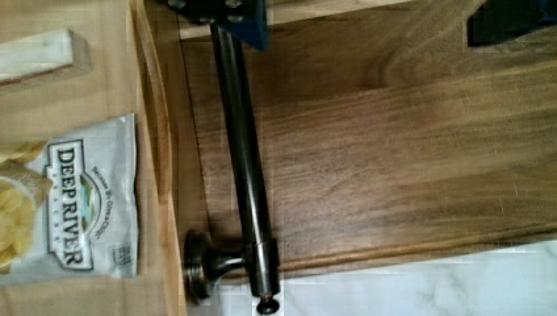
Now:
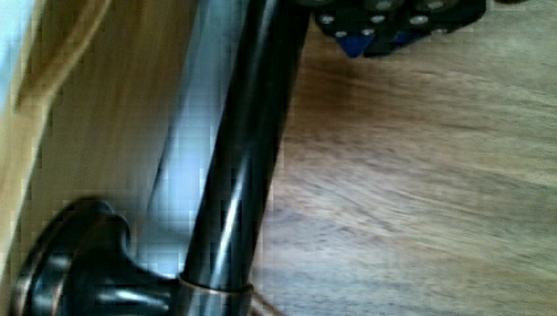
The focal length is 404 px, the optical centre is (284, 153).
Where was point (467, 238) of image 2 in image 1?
[304, 189]
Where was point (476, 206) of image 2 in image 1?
[302, 171]
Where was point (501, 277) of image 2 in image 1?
[327, 201]
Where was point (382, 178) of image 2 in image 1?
hidden
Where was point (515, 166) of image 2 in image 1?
[315, 143]
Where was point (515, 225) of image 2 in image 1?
[325, 173]
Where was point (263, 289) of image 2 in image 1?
hidden
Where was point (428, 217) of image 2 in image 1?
[281, 186]
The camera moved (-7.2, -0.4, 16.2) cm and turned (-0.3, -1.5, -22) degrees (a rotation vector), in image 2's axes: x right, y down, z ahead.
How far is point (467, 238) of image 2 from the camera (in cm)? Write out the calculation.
Match in image 1: (304, 189)
Lens distortion: small
Corrected for the turn = (304, 189) rotated by (0.3, 1.5, 22) degrees = (300, 194)
Parallax in x = 300 - 467 = -167 px
Pixels from centre = 300 - 284 = 16 px
Depth = (focal length × move right - pixels from centre × move ahead) / parallax = (404 × (-7.2) - 16 × 16.2) / (-167) = (-2908.8 - 259.2) / (-167) = -3168 / (-167) = 19.0 cm
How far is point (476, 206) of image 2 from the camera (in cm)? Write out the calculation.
Match in image 1: (302, 171)
Lens distortion: small
Corrected for the turn = (302, 171) rotated by (0.3, 1.5, 22) degrees = (305, 176)
Parallax in x = 305 - 476 = -171 px
Pixels from centre = 305 - 284 = 21 px
Depth = (focal length × move right - pixels from centre × move ahead) / parallax = (404 × (-7.2) - 21 × 16.2) / (-171) = (-2908.8 - 340.2) / (-171) = -3249 / (-171) = 19.0 cm
